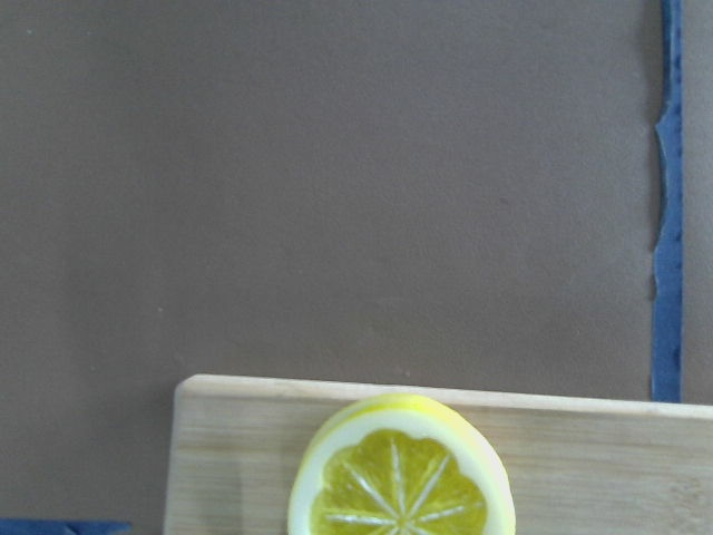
the point at (138,436) distance to camera: 17.1 cm.
closer: the point at (382,416) or the point at (355,360): The point at (382,416).
the point at (630,171) camera range: 17.6 cm.
the point at (382,416) ↔ the point at (630,171) distance: 12.0 cm.
the point at (231,482) distance to camera: 15.4 cm.
the point at (132,94) range from camera: 17.7 cm.
the point at (338,276) distance to camera: 17.4 cm.
distance the point at (132,94) to the point at (138,436): 11.6 cm.
